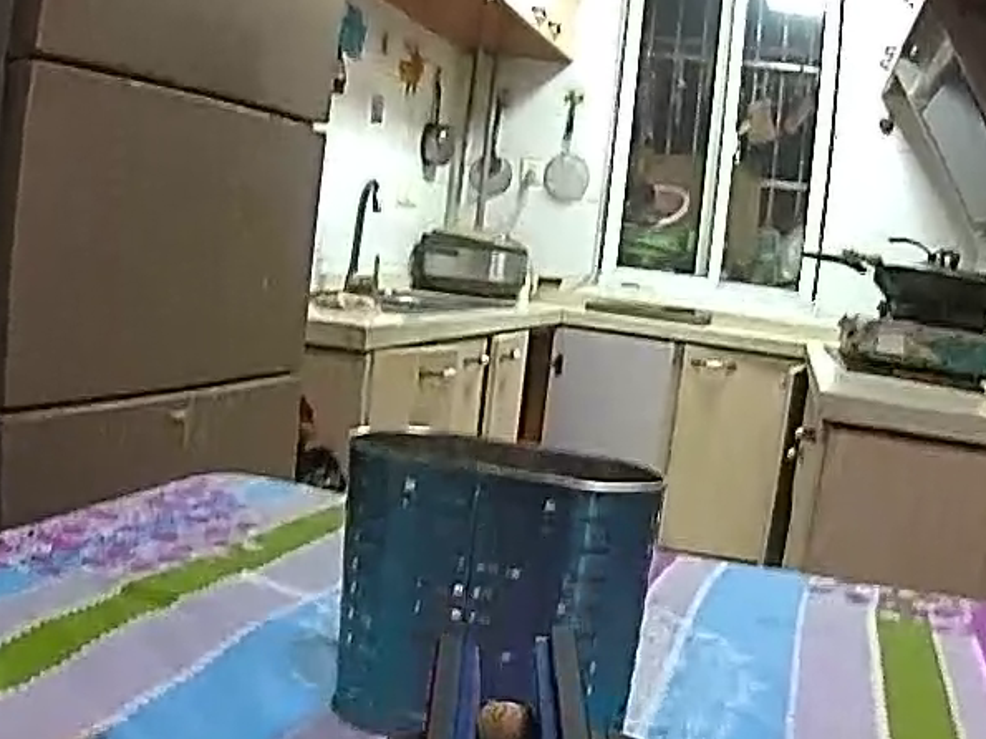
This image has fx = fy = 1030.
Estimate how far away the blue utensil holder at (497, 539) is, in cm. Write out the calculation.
Physical size ≈ 14.2 cm
Edges: (343, 579), (643, 596)
Size in the image = sqrt((643 - 343)^2 + (596 - 579)^2) = 300 px
Depth = focal length * physical size / size in the image = 1030 * 14.2 / 300 = 48.8 cm
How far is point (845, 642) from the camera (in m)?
0.659
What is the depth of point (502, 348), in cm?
263.6
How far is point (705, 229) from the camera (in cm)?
359.4
